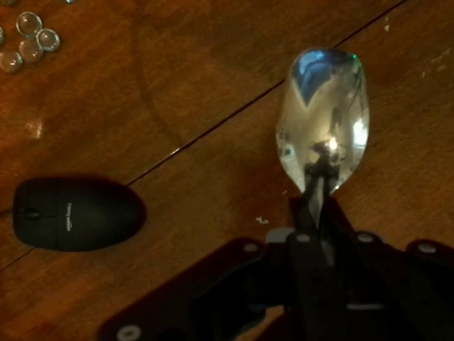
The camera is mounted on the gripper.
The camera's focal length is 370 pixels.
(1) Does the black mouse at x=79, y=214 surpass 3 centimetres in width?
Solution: yes
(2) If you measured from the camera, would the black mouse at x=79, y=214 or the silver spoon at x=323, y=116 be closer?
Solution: the silver spoon
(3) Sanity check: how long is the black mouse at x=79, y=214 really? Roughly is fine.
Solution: approximately 11 centimetres
